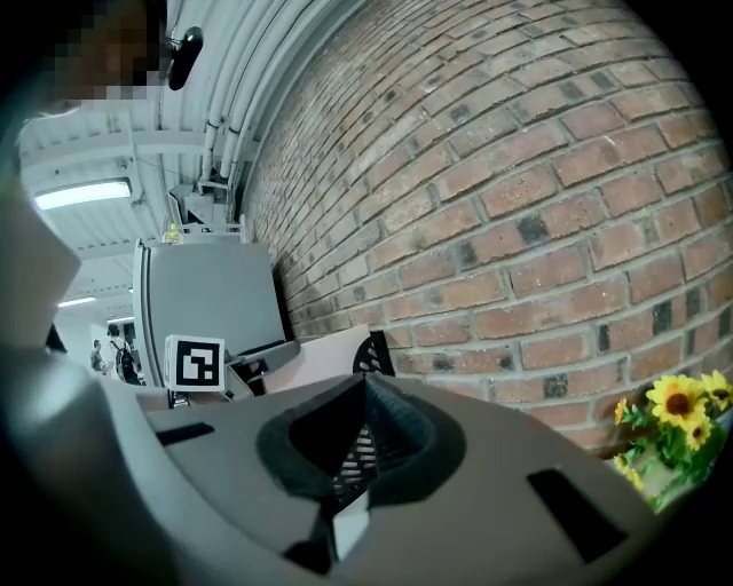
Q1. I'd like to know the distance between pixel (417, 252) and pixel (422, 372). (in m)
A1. Roughly 0.24 metres.

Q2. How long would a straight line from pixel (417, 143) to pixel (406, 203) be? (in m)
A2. Roughly 0.12 metres.

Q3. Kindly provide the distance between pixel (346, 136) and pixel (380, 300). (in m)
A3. Roughly 0.46 metres.

